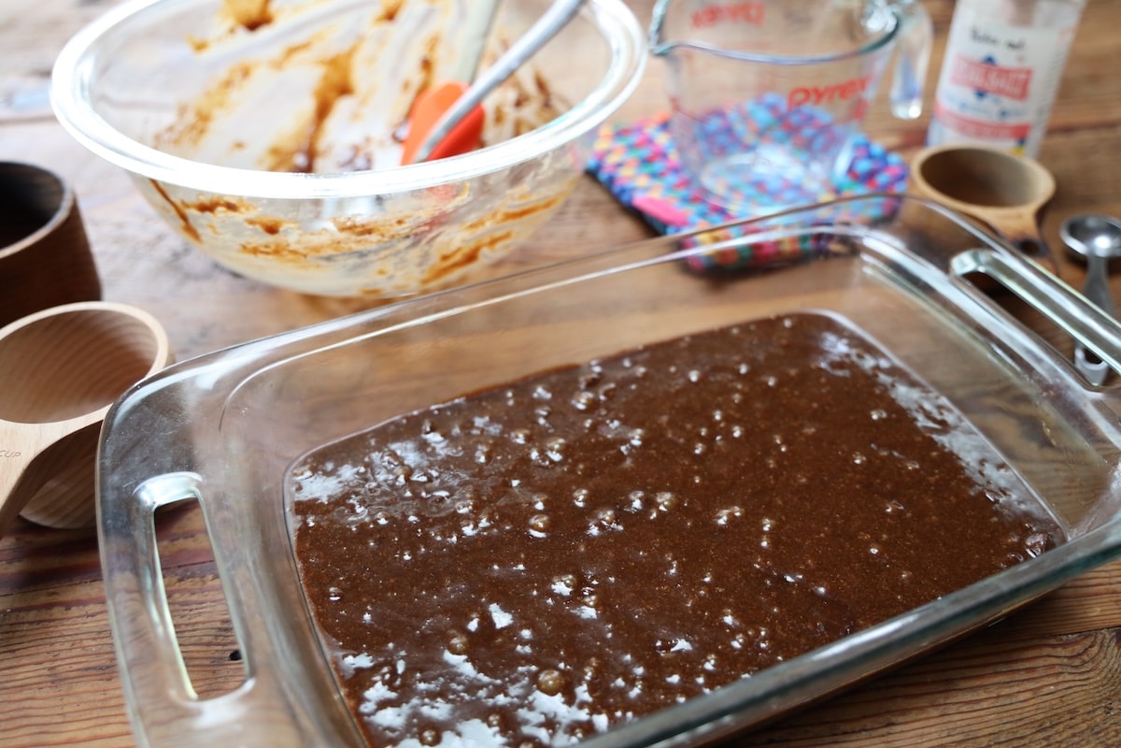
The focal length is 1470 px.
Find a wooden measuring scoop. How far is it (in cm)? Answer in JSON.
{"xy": [990, 192], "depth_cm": 68.9}
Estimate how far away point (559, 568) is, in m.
0.531
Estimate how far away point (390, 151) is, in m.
0.694
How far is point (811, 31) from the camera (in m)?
0.754
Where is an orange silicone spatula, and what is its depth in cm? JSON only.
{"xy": [432, 116], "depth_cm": 67.0}
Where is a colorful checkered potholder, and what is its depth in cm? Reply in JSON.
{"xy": [689, 203], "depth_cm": 70.9}
